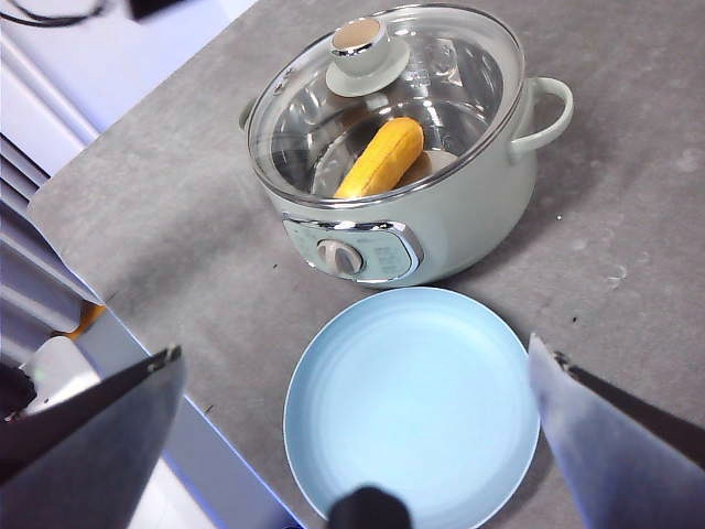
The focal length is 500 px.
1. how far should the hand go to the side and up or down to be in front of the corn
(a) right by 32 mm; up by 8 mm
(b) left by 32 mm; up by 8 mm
(a) right by 32 mm; up by 8 mm
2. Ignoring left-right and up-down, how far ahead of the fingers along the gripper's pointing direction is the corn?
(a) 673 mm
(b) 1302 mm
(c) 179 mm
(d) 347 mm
(d) 347 mm
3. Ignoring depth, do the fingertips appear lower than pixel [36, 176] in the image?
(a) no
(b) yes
(b) yes
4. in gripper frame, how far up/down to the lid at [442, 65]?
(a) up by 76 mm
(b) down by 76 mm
(a) up by 76 mm
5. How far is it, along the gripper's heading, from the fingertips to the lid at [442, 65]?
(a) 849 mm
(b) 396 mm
(b) 396 mm
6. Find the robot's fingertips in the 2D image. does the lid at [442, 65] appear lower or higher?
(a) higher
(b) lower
(a) higher
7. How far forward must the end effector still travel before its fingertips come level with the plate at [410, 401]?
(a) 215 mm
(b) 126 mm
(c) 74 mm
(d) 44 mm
(a) 215 mm
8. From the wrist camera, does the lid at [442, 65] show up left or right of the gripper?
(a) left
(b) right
(b) right
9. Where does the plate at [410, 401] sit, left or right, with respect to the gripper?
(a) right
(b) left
(a) right
